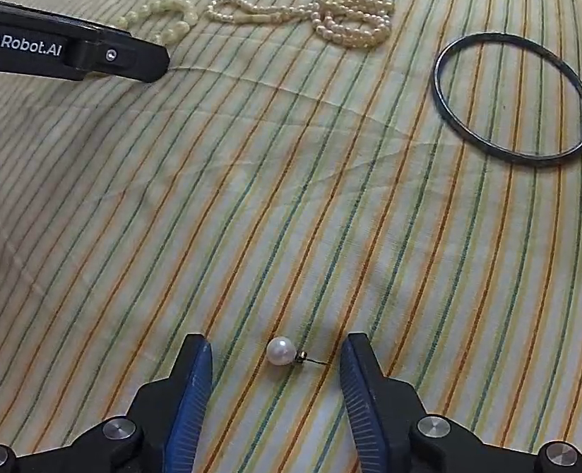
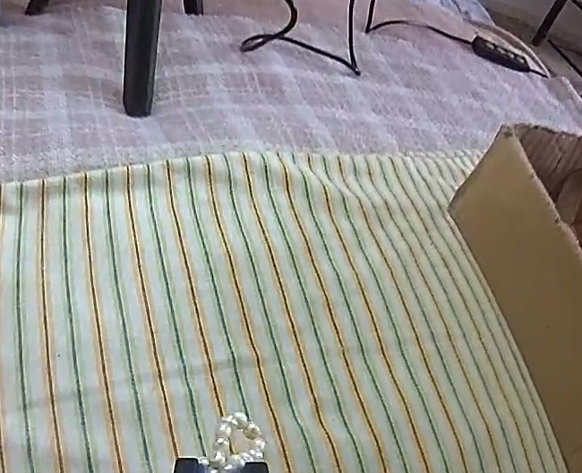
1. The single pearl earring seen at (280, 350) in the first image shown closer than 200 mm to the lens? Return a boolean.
True
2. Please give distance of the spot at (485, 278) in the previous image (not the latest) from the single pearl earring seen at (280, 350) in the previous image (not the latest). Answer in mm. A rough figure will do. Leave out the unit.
64
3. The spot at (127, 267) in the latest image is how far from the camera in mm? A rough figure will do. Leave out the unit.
205
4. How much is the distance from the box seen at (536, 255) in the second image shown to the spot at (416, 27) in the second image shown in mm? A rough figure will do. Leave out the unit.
326
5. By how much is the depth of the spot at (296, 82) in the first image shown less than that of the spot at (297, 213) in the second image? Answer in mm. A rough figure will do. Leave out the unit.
91
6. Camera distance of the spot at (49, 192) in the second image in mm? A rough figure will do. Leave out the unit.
217
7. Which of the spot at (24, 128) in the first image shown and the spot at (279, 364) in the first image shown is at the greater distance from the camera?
spot at (24, 128) in the first image shown
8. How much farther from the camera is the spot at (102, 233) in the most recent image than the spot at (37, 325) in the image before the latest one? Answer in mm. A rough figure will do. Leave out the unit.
76
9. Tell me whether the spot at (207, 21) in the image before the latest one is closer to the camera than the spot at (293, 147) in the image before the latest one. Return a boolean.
False
